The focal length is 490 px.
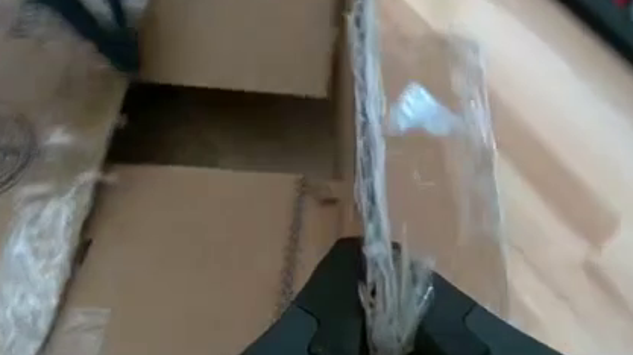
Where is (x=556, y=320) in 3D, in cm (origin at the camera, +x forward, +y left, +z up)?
(29.1, -14.3, -8.6)

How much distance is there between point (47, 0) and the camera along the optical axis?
207 mm

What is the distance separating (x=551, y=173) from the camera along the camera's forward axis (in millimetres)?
332

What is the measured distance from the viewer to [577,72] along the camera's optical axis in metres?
0.370

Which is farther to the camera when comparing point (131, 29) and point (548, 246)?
point (548, 246)

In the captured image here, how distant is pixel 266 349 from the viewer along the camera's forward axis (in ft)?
0.203

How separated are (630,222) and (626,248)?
19 mm

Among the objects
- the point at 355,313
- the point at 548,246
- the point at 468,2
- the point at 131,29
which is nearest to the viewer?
the point at 355,313

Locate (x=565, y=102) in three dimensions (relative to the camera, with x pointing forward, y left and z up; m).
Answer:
(0.358, -0.181, 0.055)

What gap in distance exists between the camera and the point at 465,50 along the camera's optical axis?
1.212 feet

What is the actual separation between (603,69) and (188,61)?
1.006ft

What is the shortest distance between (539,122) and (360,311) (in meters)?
0.320

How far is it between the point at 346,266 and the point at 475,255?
23.2 centimetres

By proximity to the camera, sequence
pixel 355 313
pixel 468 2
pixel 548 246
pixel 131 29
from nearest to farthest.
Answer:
pixel 355 313 < pixel 131 29 < pixel 548 246 < pixel 468 2

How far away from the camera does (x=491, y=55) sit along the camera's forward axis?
370 millimetres

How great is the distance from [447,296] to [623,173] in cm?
32.2

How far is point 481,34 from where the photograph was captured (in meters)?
0.377

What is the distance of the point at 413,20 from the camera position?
1.239 ft

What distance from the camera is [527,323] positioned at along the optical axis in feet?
0.950

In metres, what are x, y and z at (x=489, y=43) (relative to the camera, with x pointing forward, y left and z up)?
(0.375, -0.131, 0.102)

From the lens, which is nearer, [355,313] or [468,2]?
[355,313]

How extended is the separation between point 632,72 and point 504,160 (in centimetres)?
13.9

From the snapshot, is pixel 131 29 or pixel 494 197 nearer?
pixel 131 29
